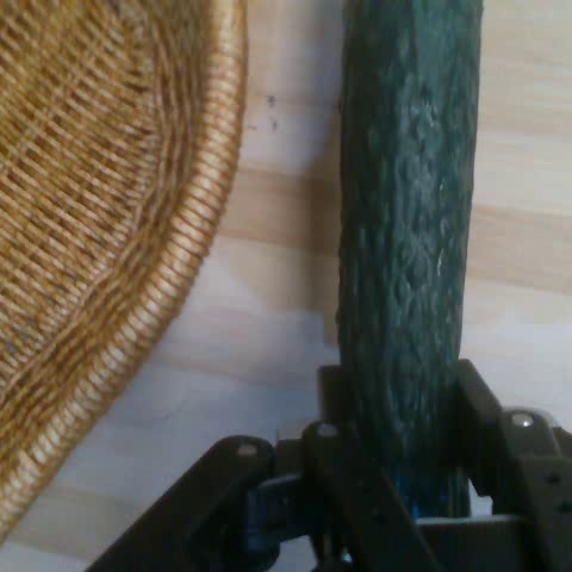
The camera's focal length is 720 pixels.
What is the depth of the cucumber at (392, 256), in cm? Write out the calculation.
Real size ≈ 2.8 cm
Endpoints: (340, 255), (465, 259)
Size in the image = √((465 − 340)² + (259 − 255)²) = 125 px
Distance from the camera = focal length × real size / size in the image = 720 × 2.8 / 125 = 16.1 cm
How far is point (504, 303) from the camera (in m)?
0.230
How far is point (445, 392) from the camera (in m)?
0.165
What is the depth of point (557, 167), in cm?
22.9
